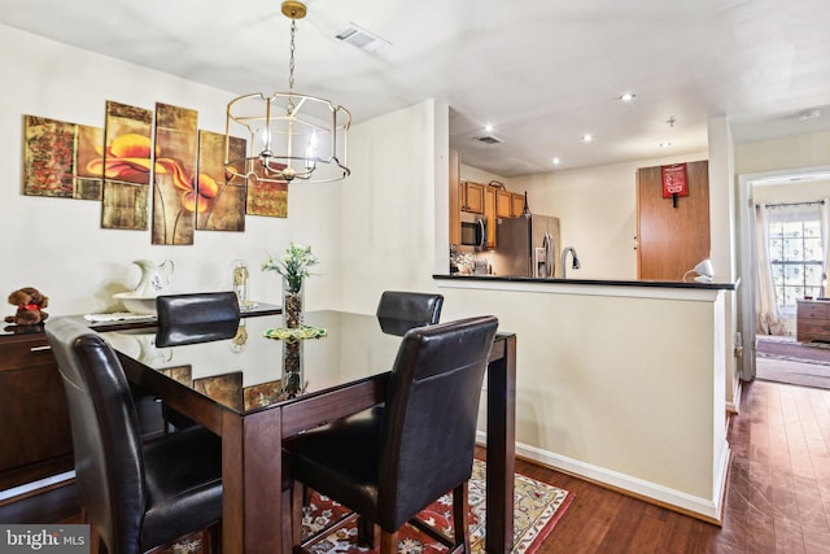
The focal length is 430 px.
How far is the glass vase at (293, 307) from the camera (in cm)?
204.1
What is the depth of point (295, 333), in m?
1.98
